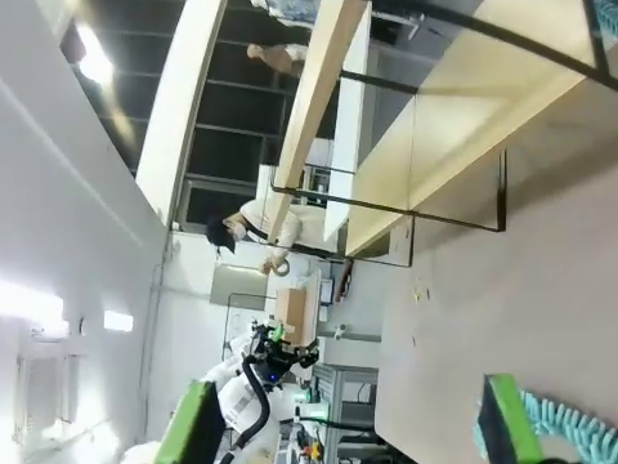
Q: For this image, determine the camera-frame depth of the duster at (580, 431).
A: It's about 41.1 cm away.
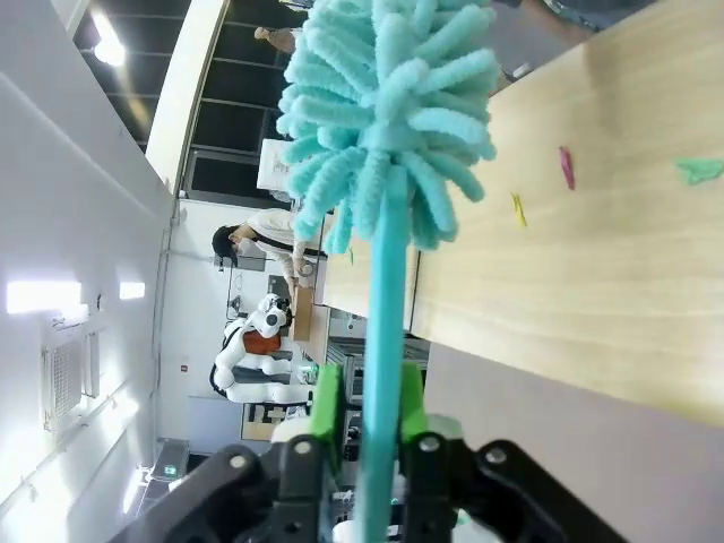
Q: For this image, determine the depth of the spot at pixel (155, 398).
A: It's about 530.2 cm away.
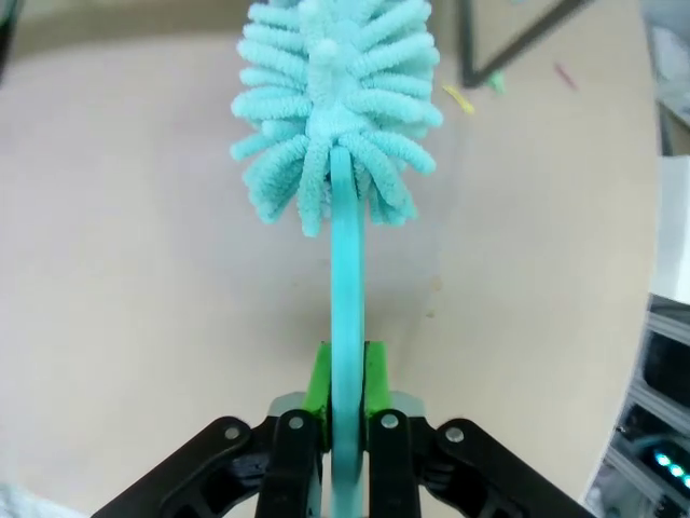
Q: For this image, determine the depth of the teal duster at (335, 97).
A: It's about 11.4 cm away.
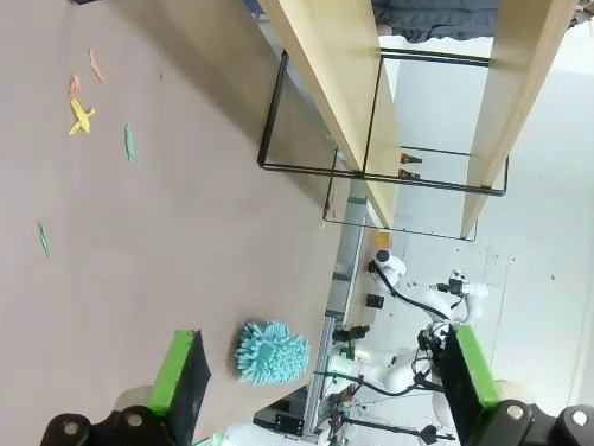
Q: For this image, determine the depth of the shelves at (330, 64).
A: It's about 37.6 cm away.
